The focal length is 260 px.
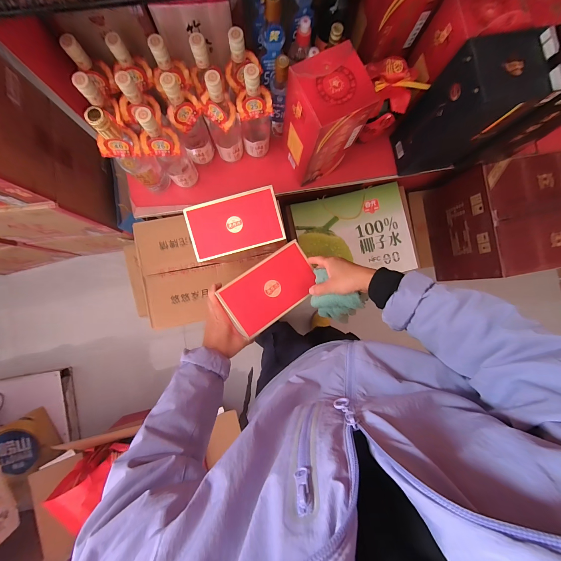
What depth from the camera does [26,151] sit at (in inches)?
23.87

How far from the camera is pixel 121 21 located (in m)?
0.482

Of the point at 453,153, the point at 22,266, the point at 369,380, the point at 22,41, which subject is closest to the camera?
the point at 369,380

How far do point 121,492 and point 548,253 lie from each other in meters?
1.142

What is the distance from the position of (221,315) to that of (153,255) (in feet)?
1.360

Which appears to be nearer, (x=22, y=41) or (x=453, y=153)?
(x=22, y=41)

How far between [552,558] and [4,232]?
1.363 m

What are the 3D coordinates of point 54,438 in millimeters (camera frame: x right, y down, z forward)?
(-996, 699, 1136)

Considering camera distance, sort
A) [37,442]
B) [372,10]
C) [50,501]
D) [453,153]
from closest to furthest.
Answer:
[372,10] → [453,153] → [50,501] → [37,442]

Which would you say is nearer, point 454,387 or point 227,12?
point 454,387

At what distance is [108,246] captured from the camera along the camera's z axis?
123.4 centimetres

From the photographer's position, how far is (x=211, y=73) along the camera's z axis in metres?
0.470

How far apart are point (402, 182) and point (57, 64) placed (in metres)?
1.004

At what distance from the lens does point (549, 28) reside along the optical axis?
18.83 inches

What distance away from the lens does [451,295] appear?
328mm

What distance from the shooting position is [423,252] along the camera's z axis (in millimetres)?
1117

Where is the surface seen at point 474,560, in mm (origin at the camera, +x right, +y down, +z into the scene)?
(82, 117, 108)

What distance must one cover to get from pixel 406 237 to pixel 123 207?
3.419ft

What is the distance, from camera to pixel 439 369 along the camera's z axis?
1.086ft

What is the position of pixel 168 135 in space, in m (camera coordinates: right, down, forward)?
(-0.236, -0.306, 0.542)

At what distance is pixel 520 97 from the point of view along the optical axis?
0.487 meters

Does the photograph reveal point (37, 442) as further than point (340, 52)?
Yes

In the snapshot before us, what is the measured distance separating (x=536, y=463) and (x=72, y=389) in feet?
5.431
